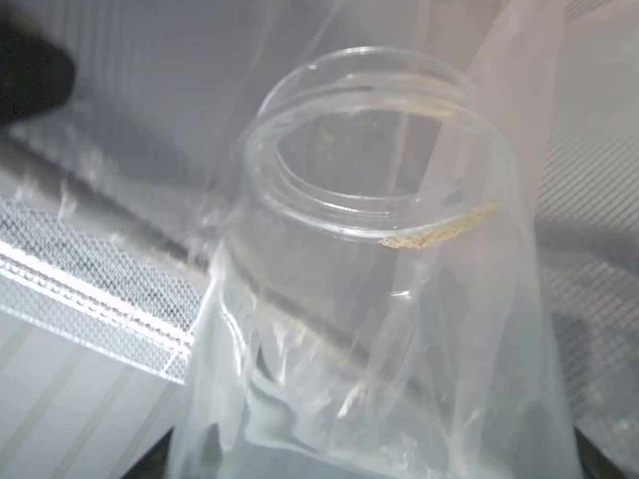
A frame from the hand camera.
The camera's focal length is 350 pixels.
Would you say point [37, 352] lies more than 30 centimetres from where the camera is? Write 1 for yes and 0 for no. 1
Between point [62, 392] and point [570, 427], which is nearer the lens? Point [570, 427].
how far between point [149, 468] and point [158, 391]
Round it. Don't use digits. Forty-eight centimetres.
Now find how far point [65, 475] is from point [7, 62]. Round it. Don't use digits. Fifty-five centimetres.
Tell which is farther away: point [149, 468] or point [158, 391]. Point [158, 391].
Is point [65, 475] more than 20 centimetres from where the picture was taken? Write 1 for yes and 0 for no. 1
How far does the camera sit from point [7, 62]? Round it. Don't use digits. Seven centimetres.
